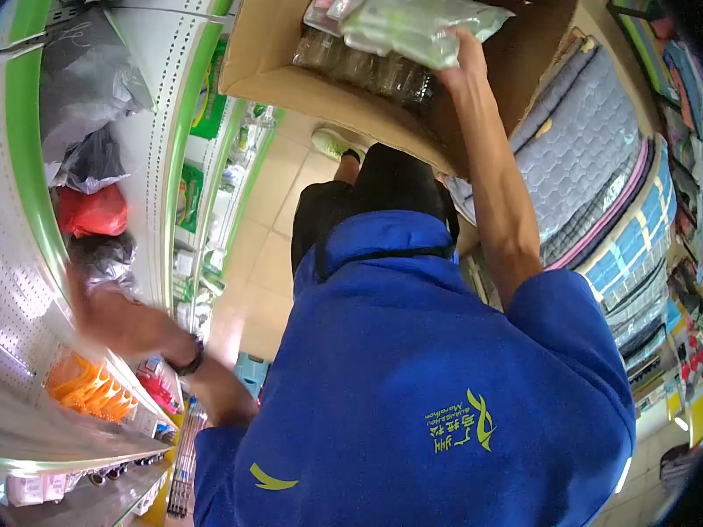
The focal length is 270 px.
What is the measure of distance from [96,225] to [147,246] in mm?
170

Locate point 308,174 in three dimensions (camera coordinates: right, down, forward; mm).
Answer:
(-221, -465, 1352)

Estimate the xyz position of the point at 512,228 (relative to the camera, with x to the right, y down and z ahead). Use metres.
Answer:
(0.198, -0.041, 0.288)

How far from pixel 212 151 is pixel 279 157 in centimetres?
55.3

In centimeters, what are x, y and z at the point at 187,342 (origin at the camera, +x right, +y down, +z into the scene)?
(-17.7, 8.8, 24.5)

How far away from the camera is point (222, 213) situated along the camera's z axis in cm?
136.9

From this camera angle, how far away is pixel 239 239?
1.734 m

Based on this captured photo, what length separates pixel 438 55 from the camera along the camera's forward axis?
26.8 centimetres

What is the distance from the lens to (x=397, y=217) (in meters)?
0.445

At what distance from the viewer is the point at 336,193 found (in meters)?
0.667

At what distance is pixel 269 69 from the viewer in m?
0.454

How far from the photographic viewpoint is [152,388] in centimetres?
159.7

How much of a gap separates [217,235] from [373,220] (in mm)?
1343

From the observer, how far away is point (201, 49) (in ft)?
0.870

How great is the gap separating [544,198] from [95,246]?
4.533 feet

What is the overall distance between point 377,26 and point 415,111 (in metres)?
0.397

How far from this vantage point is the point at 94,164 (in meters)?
0.306

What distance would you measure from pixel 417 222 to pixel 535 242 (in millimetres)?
203
